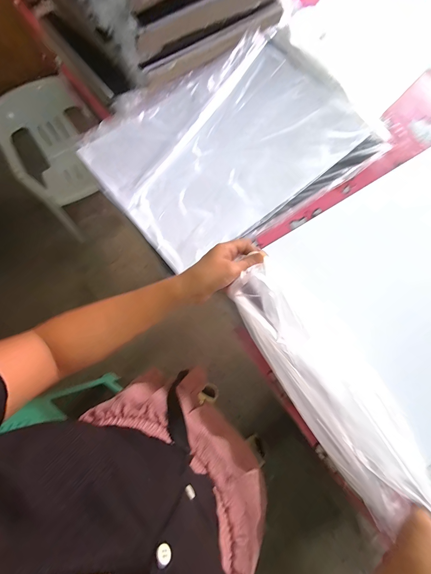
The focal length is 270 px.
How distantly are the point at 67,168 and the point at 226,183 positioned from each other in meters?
1.162

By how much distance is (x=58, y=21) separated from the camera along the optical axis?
750 millimetres

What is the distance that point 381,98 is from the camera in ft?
2.053

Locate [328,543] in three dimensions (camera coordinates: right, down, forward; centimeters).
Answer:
(36.3, 82.4, 87.7)

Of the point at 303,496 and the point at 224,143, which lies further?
the point at 303,496

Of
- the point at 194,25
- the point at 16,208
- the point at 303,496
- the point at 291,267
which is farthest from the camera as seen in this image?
the point at 16,208

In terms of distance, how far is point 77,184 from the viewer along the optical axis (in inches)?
50.48

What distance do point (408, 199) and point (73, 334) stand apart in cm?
62.0

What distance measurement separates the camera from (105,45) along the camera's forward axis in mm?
559

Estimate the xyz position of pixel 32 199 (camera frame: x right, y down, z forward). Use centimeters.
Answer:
(-99.9, -47.9, 148.4)

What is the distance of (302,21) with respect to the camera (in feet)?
2.245

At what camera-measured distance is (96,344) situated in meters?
0.339

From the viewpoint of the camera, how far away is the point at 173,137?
593mm

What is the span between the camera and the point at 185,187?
21.78 inches

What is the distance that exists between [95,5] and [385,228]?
0.663 metres

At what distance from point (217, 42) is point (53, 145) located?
1043 mm

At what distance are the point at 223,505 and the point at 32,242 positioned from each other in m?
1.747

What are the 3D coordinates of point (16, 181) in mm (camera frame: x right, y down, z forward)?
(-1012, -538, 1389)

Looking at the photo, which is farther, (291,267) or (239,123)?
(239,123)

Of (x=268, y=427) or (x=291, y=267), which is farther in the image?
(x=268, y=427)

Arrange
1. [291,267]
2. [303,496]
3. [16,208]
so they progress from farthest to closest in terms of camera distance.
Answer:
[16,208]
[303,496]
[291,267]

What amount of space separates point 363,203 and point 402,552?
496 millimetres

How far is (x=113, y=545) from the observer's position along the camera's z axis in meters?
0.163
